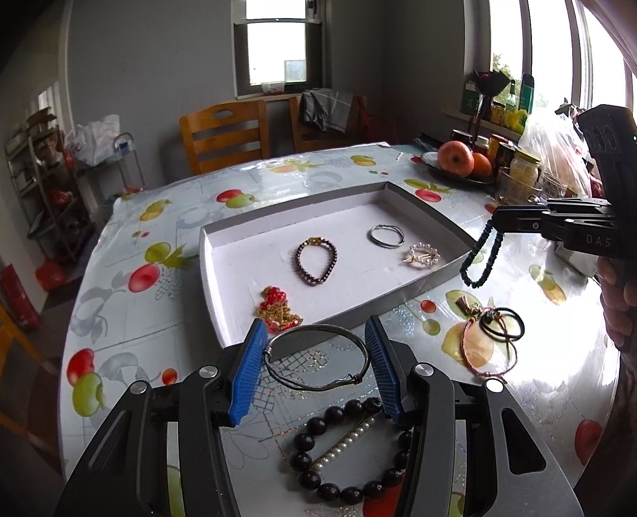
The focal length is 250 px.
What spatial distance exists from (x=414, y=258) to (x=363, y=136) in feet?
3.808

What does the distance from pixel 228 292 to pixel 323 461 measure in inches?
7.48

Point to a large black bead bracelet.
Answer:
(350, 451)

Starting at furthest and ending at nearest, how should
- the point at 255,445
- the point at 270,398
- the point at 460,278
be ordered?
the point at 460,278 > the point at 270,398 > the point at 255,445

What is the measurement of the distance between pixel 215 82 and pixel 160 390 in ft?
4.503

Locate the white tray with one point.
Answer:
(212, 287)

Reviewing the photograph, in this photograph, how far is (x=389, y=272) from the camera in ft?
0.902

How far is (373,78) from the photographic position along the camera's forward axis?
3.964ft

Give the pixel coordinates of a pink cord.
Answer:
[488,354]

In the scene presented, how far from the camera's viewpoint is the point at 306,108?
1.054 m

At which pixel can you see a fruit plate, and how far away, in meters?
(430,159), 0.548 meters

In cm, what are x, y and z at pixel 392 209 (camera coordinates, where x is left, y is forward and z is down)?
(-12.0, 38.3, -8.0)

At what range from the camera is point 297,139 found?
3.783ft

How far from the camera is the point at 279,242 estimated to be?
0.320 m

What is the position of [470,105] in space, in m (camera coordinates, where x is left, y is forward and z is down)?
(-0.688, 0.805, -0.695)

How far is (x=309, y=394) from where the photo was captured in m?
0.172

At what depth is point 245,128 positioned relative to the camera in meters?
1.103

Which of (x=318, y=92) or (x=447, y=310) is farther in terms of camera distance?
(x=318, y=92)

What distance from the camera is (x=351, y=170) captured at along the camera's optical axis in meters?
0.531

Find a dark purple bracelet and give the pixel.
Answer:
(316,260)

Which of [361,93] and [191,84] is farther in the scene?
[361,93]

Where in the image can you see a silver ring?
[387,235]

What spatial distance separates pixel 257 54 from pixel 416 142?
1025mm
